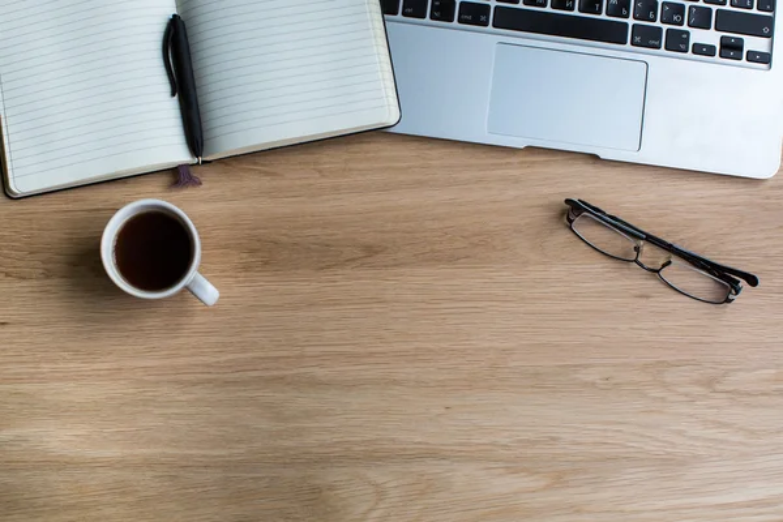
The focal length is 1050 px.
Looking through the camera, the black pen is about 71 cm away.
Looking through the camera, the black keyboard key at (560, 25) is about 75 cm away.
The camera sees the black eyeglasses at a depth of 75 cm.
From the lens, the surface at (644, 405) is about 74 cm away.
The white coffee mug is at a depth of 69 cm.
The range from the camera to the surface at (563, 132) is 75 cm.
